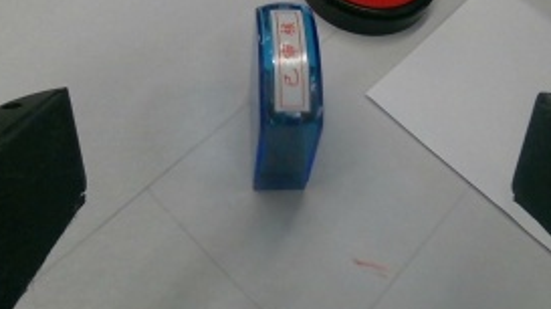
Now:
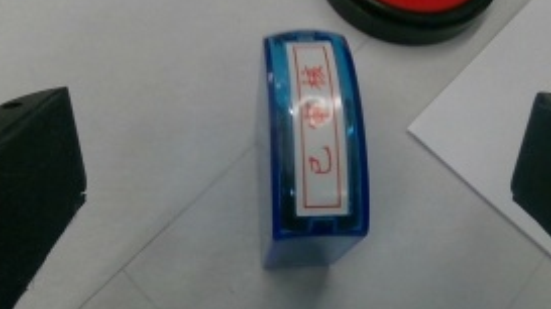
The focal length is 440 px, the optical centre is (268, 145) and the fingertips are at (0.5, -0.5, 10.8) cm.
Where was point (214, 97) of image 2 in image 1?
[217, 69]
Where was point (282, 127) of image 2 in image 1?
[267, 71]
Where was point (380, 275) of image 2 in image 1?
[343, 197]
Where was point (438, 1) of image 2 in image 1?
out of view
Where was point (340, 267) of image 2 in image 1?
[312, 191]
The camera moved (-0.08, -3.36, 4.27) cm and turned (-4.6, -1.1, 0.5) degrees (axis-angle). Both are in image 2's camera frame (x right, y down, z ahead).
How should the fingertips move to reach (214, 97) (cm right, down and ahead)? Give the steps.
Match in image 1: (217, 69)
Lens distortion: small
Corrected for the turn = (217, 69) rotated by (4.6, 1.1, -0.5) degrees = (224, 33)
Disparity in y = 33 − 97 = -64 px
Pixels from centre = 33 − 145 = -112 px
Depth = (focal length × move down − pixels from centre × move ahead) / disparity = (440 × (-3.36) − (-112) × 4.27) / (-64) = (-1478.4 − (-478.24)) / (-64) = -1000.16 / (-64) = 15.6 cm
Right of the camera = (x − centre x) × depth / focal length = (214 − 268) × 15.6 / 440 = -1.9 cm
Down from the camera = (y − centre y) × depth / focal length = (97 − 145) × 15.6 / 440 = -1.7 cm
From the fingertips = (right, down, depth) − fingertips = (-1.9, -1.7, 15.6) − (0.5, -0.5, 10.8) = (-2.4, -1.2, 4.8) cm
Between the fingers? no
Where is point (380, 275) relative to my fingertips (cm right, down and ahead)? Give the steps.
Match in image 1: (343, 197)
Lens distortion: small
Corrected for the turn = (343, 197) rotated by (4.6, 1.1, -0.5) degrees = (352, 161)
Disparity in y = 161 − 275 = -114 px
Pixels from centre = 161 − 145 = 16 px
Depth = (focal length × move down − pixels from centre × move ahead) / disparity = (440 × (-3.36) − 16 × 4.27) / (-114) = (-1478.4 − 68.32) / (-114) = -1546.72 / (-114) = 13.6 cm
Right of the camera = (x − centre x) × depth / focal length = (380 − 268) × 13.6 / 440 = 3.5 cm
Down from the camera = (y − centre y) × depth / focal length = (275 − 145) × 13.6 / 440 = 4.0 cm
From the fingertips = (right, down, depth) − fingertips = (3.5, 4.0, 13.6) − (0.5, -0.5, 10.8) = (3.0, 4.5, 2.8) cm
Between the fingers? no
